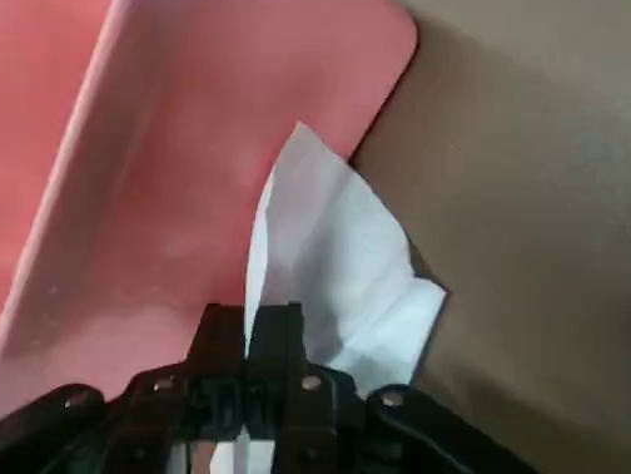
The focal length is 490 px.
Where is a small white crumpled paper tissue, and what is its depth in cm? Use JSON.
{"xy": [337, 267], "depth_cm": 16.5}
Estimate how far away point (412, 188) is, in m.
0.157
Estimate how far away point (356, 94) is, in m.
0.153
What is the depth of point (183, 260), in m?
0.148
